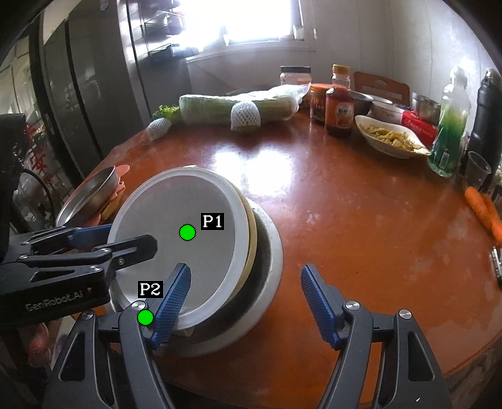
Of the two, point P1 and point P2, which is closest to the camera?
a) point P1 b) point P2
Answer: b
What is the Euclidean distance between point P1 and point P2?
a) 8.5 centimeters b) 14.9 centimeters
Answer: a
